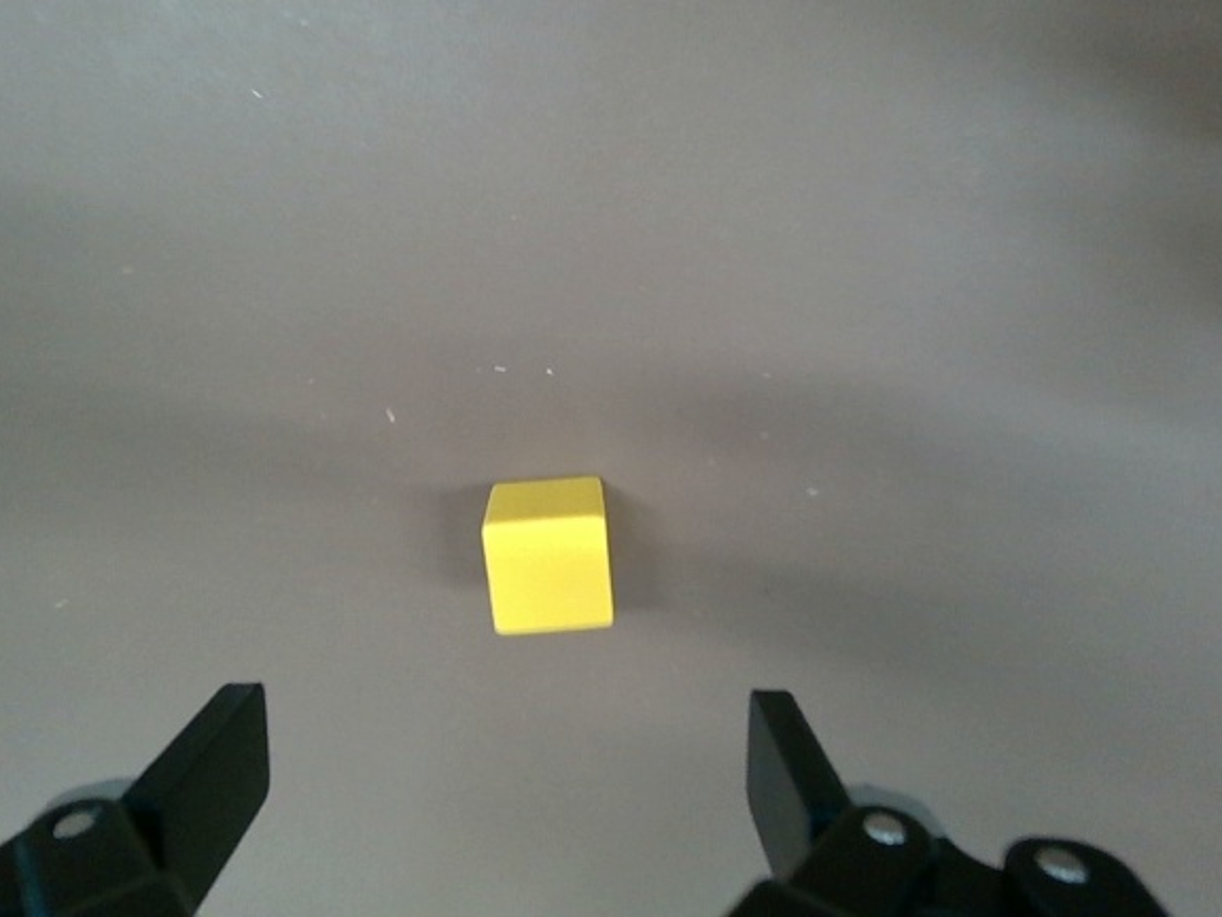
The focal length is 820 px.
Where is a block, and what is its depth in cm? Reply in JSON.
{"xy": [548, 552], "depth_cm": 33.2}
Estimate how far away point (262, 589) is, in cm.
39.3
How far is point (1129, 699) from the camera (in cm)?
39.6
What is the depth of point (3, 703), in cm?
41.3
